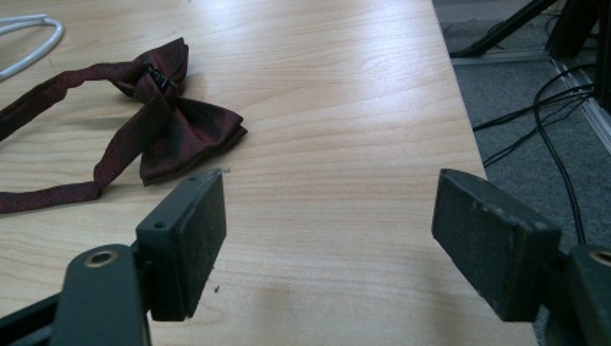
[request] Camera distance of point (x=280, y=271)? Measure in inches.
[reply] 5.0
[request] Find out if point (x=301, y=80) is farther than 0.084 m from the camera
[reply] yes
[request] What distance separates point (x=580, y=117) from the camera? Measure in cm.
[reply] 94.8
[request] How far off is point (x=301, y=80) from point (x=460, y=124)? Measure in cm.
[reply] 9.8
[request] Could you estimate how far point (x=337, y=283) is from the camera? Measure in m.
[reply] 0.120
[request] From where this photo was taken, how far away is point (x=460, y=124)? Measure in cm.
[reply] 15.8
